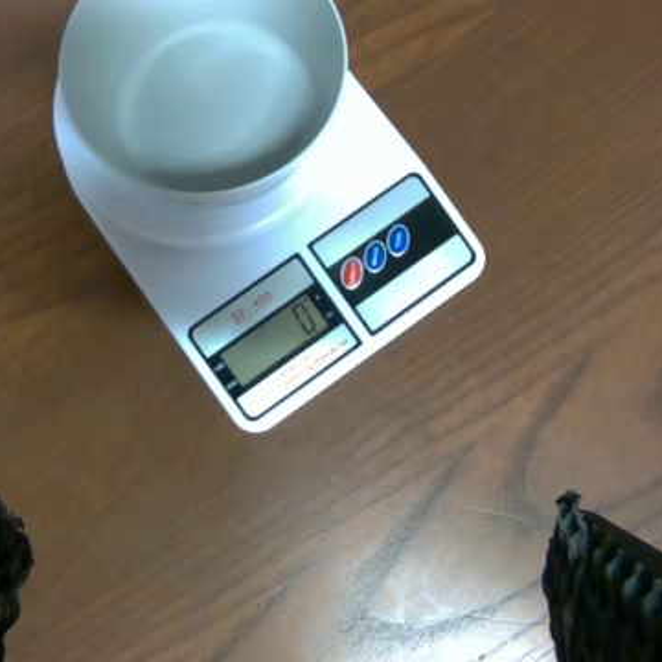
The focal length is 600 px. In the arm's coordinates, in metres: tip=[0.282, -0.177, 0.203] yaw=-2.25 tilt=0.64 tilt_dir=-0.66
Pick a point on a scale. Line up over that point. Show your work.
Scale: pixel (289, 276)
Where the gripper would land: (294, 473)
Error right in the picture ≈ -0.003 m
Error up in the picture ≈ 0.096 m
Picture right, in the arm's axes = (cos(yaw), sin(yaw)) = (cos(-2.25), sin(-2.25)) = (-0.628, -0.778)
Picture up, in the arm's axes = (-sin(yaw), cos(yaw)) = (0.778, -0.628)
Move = error right × picture right + error up × picture up = -0.003 × (-0.628, -0.778) + 0.096 × (0.778, -0.628) = (0.077, -0.058) m
New position = tip + move = (0.282, -0.177) + (0.077, -0.058) = (0.359, -0.235) m
Length of the move = √(0.077² + (-0.058)²) = 0.096 m
Already lined up (within 0.02 m)? 0.096 ≥ 0.02, so no
